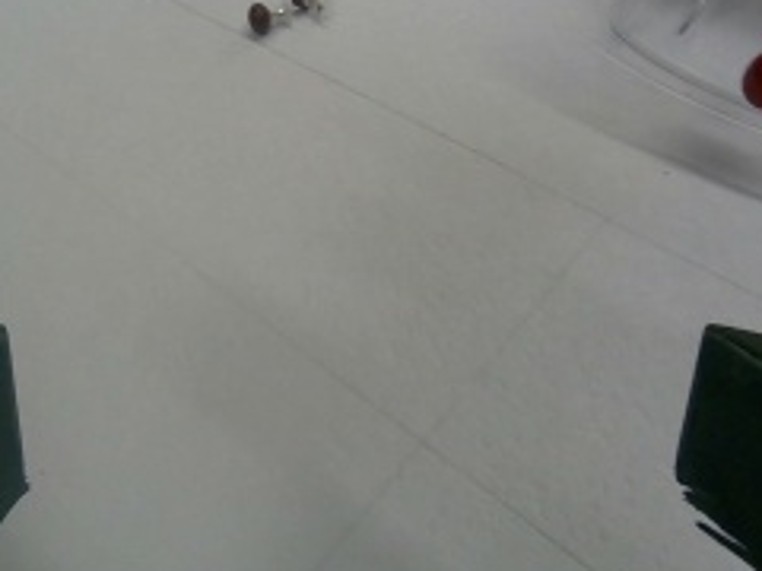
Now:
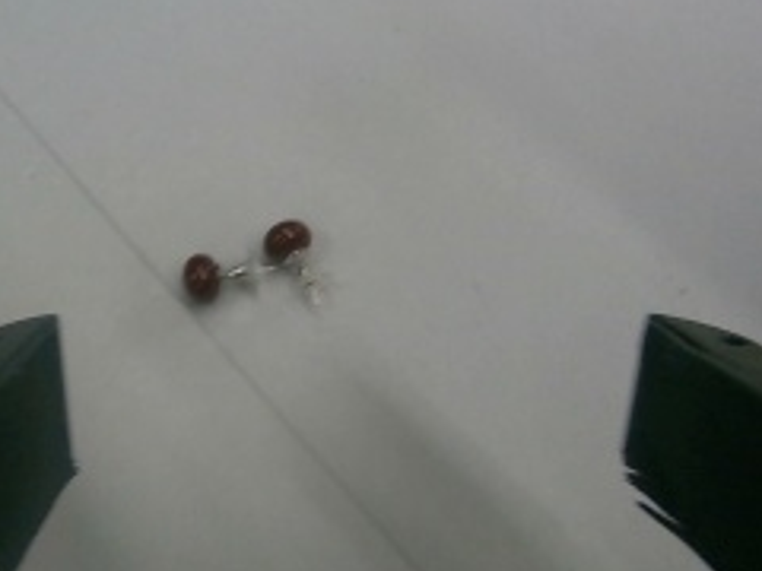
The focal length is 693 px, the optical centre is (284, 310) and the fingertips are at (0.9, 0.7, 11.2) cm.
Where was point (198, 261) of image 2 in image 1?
[257, 7]
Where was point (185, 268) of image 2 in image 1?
[249, 11]
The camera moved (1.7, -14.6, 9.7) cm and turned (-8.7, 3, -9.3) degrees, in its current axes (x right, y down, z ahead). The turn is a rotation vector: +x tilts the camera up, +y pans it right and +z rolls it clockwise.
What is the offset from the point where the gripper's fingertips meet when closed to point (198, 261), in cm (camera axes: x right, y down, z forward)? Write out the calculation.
Same point in image 1: (257, 7)
Lens distortion: small
Corrected for the turn = (257, 7) rotated by (8.7, -3, 9.3) degrees = (280, -132)
Parallax in y = -132 - 261 = -393 px
Pixels from centre = -132 - 310 = -442 px
Depth = (focal length × move down - pixels from centre × move ahead) / parallax = (693 × (-14.6) - (-442) × 9.7) / (-393) = (-10117.8 - (-4287.4)) / (-393) = -5830.4 / (-393) = 14.8 cm
Right of the camera = (x - centre x) × depth / focal length = (198 - 284) × 14.8 / 693 = -1.8 cm
Down from the camera = (y - centre y) × depth / focal length = (261 - 310) × 14.8 / 693 = -1.0 cm
Offset = (right, down, depth) - fingertips = (-1.8, -1.0, 14.8) - (0.9, 0.7, 11.2) = (-2.7, -1.7, 3.6) cm
Would the fingertips close on that exact spot? no
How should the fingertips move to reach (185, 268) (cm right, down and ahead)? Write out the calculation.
Same point in image 1: (249, 11)
Lens distortion: small
Corrected for the turn = (249, 11) rotated by (8.7, -3, 9.3) degrees = (270, -129)
Parallax in y = -129 - 268 = -397 px
Pixels from centre = -129 - 310 = -439 px
Depth = (focal length × move down - pixels from centre × move ahead) / parallax = (693 × (-14.6) - (-439) × 9.7) / (-397) = (-10117.8 - (-4258.3)) / (-397) = -5859.5 / (-397) = 14.8 cm
Right of the camera = (x - centre x) × depth / focal length = (185 - 284) × 14.8 / 693 = -2.1 cm
Down from the camera = (y - centre y) × depth / focal length = (268 - 310) × 14.8 / 693 = -0.9 cm
Offset = (right, down, depth) - fingertips = (-2.1, -0.9, 14.8) - (0.9, 0.7, 11.2) = (-3.0, -1.6, 3.6) cm
Would the fingertips close on that exact spot? no
